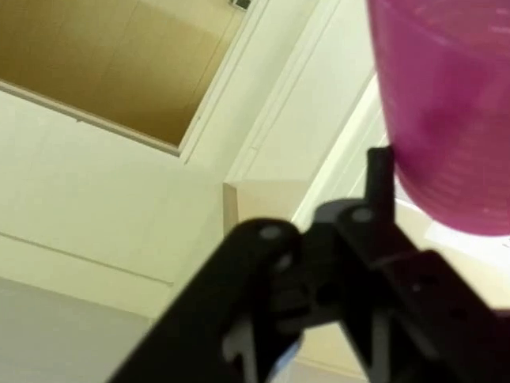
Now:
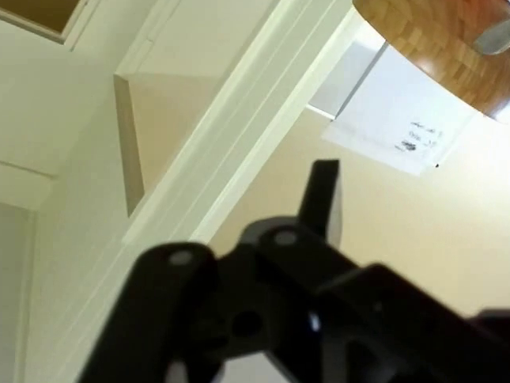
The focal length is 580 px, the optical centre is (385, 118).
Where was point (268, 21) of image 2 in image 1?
[350, 120]
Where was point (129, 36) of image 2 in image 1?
[236, 145]
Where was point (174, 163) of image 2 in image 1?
hidden
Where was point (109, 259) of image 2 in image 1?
hidden
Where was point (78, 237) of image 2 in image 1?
hidden
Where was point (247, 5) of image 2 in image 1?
[343, 108]
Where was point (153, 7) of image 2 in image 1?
[256, 117]
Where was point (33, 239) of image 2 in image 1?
hidden
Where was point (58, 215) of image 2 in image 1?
hidden
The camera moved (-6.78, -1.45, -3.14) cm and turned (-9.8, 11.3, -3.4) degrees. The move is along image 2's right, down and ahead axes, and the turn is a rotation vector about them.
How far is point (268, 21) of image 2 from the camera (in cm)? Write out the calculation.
Same point in image 1: (350, 120)
Lens distortion: small
With the camera's turn undone = (350, 120) rotated by (9.8, -11.3, 3.4) degrees = (234, 12)
Disparity in x = 234 - 268 = -34 px
Pixels from centre = 234 - 385 = -151 px
Depth = (focal length * move right - pixels from centre * move ahead) / disparity = (580 * (-6.78) - (-151) * (-3.14)) / (-34) = (-3932.4 - 474.14) / (-34) = -4406.54 / (-34) = 129.6 cm
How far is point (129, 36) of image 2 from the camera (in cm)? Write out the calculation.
Same point in image 1: (236, 145)
Lens distortion: small
With the camera's turn undone = (236, 145) rotated by (9.8, -11.3, 3.4) degrees = (105, 30)
Disparity in x = 105 - 129 = -24 px
Pixels from centre = 105 - 385 = -280 px
Depth = (focal length * move right - pixels from centre * move ahead) / disparity = (580 * (-6.78) - (-280) * (-3.14)) / (-24) = (-3932.4 - 879.2) / (-24) = -4811.6 / (-24) = 200.5 cm
